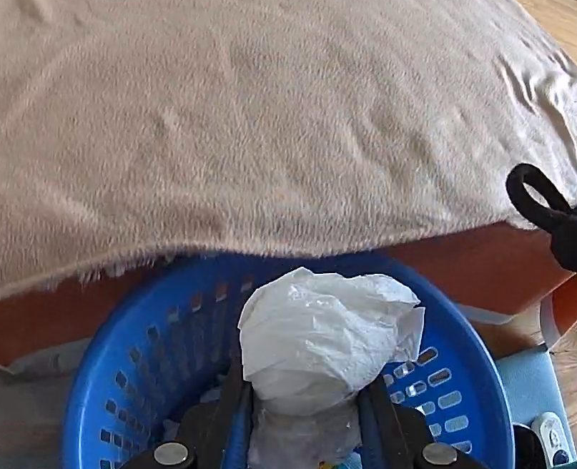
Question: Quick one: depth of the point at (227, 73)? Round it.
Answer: ~24 centimetres

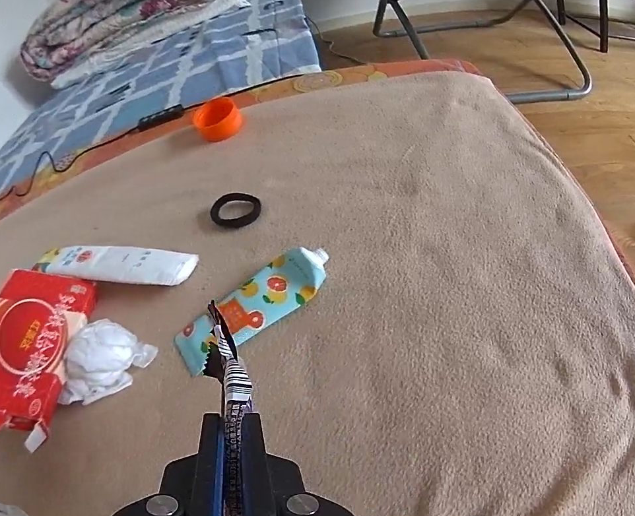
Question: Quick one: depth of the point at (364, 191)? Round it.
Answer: ~30 centimetres

